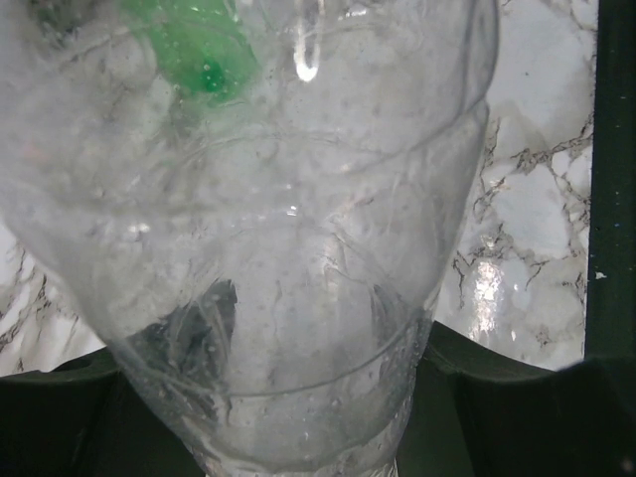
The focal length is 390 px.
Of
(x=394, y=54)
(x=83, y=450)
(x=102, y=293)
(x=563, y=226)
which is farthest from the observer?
(x=394, y=54)

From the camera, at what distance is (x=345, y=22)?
0.294 metres

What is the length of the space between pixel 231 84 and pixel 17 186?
0.171 m

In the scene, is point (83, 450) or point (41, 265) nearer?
point (83, 450)

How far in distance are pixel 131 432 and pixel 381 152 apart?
22.0 cm

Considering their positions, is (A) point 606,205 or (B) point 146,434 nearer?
(B) point 146,434

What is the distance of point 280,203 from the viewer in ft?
0.792

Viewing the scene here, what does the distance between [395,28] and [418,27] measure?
0.058ft

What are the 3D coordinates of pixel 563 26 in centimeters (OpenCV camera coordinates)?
(16.9, -15.1, 26.8)

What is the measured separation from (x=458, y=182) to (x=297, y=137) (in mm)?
108

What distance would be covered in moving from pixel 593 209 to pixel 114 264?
0.947ft

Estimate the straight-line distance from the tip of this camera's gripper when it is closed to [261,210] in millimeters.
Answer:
104

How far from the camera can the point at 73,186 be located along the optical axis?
10.57 inches

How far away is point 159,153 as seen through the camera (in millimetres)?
265

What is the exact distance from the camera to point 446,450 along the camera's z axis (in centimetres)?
6.8

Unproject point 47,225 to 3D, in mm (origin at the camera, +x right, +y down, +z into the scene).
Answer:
(-190, -13, 267)

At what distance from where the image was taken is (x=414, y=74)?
0.903ft

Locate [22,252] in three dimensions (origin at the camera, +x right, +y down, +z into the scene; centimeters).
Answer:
(-18.8, 0.6, 24.3)

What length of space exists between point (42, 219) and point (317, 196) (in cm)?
19.5

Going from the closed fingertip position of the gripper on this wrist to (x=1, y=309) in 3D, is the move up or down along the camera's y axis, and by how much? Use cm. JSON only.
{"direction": "down", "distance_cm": 2.1}

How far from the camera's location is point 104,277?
0.245 meters

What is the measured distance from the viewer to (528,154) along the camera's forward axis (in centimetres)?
23.3

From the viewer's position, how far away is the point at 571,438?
0.039m

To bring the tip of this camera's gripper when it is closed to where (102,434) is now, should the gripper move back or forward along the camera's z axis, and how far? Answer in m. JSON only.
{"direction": "back", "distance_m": 0.088}

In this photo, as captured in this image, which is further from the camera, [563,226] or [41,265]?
[41,265]

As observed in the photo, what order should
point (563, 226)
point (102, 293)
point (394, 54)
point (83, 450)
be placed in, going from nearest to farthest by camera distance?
point (83, 450) < point (563, 226) < point (102, 293) < point (394, 54)

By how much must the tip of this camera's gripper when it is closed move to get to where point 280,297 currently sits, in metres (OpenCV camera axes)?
(-0.015, 0.011, 0.062)
